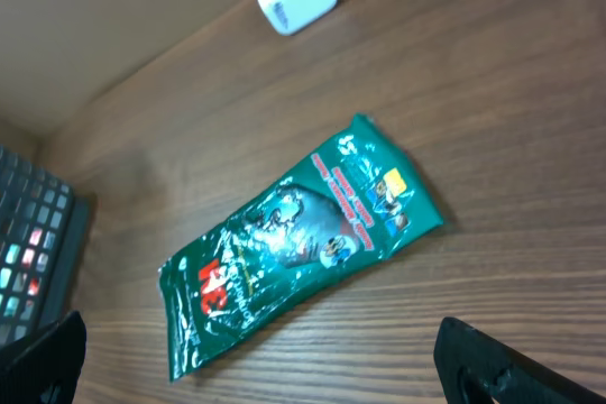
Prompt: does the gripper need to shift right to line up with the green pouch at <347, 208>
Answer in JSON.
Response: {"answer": true}

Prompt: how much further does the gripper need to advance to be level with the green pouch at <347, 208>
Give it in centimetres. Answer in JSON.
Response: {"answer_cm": 21.4}

